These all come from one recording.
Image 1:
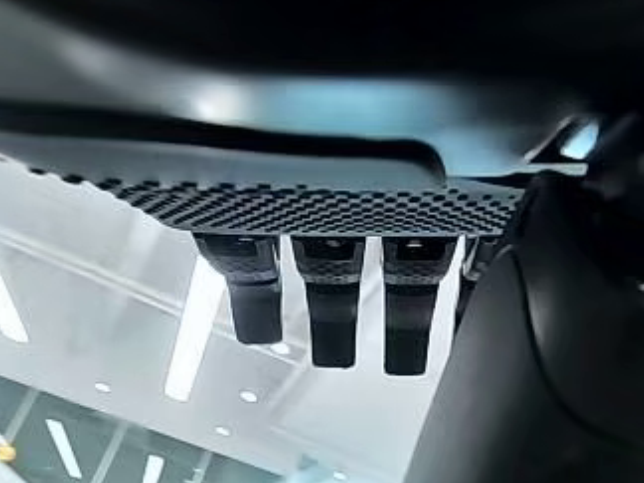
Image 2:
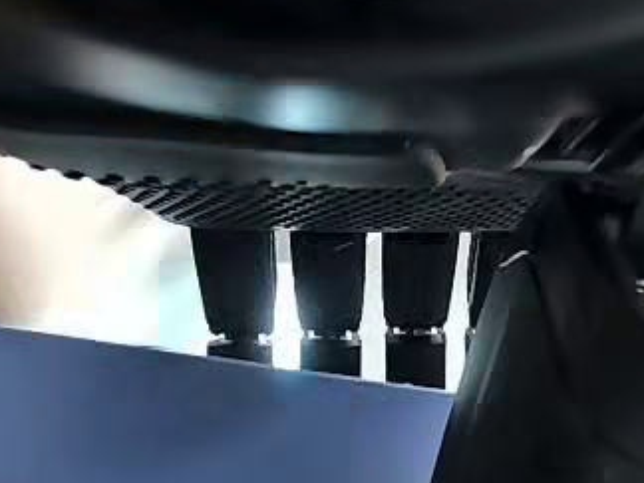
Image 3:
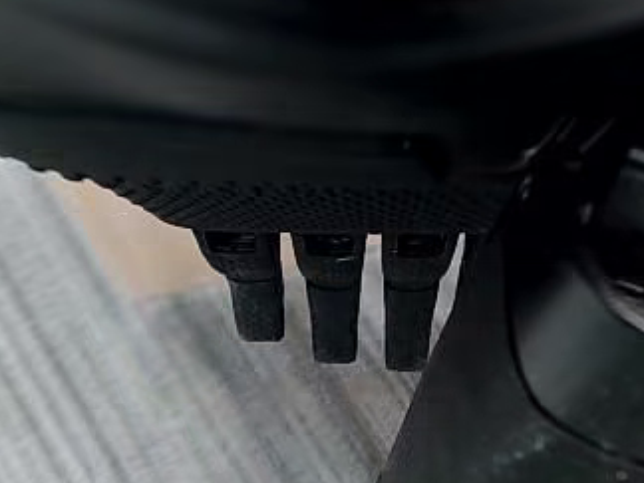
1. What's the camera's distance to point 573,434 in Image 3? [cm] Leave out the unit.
5.7
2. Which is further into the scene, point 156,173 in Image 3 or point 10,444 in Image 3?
point 10,444 in Image 3
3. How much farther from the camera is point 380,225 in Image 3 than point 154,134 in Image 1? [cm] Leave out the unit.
2.1
